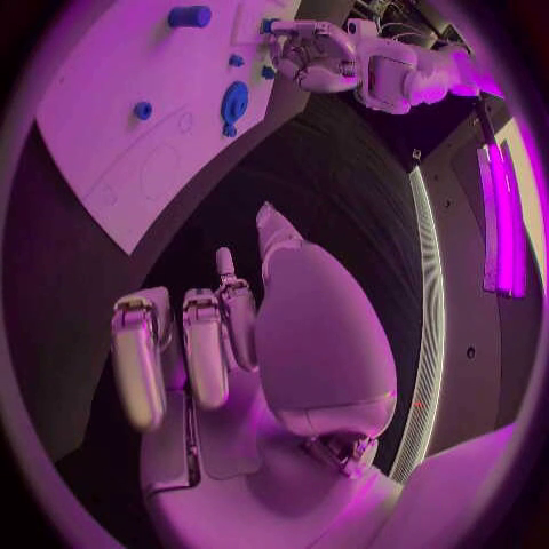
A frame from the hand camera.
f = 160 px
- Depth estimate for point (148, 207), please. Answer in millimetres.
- 166 mm.
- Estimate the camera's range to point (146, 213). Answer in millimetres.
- Depth: 169 mm.
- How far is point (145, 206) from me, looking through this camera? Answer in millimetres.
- Roughly 161 mm.
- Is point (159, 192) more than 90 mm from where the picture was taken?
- yes
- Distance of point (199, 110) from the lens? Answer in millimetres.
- Roughly 150 mm from the viewpoint.
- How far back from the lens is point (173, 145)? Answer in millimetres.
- Estimated at 149 mm.
